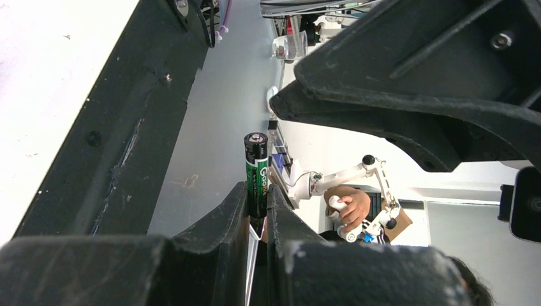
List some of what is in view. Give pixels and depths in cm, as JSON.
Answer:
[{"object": "black-and-green battery", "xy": [257, 173], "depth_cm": 12.1}]

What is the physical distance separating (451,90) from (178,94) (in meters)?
0.337

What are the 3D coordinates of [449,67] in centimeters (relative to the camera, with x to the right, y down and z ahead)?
(6.9, -3.4, 10.4)

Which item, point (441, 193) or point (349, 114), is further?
point (441, 193)

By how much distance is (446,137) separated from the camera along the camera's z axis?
166 mm

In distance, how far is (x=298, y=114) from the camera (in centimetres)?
14.5

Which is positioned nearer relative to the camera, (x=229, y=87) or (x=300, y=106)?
(x=300, y=106)

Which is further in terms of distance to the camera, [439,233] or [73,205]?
[439,233]

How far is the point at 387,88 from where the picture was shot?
0.101 m

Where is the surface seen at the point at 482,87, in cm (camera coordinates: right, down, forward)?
(8.3, -2.7, 10.7)

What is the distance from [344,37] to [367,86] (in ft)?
0.063

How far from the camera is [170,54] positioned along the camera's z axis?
35.2 cm

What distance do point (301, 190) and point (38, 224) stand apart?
835 millimetres

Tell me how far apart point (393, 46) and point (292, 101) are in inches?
2.22

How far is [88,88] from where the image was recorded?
24.4 centimetres

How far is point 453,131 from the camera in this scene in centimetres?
16.0

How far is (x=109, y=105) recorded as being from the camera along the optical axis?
0.266 meters

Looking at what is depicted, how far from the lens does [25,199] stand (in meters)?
0.198
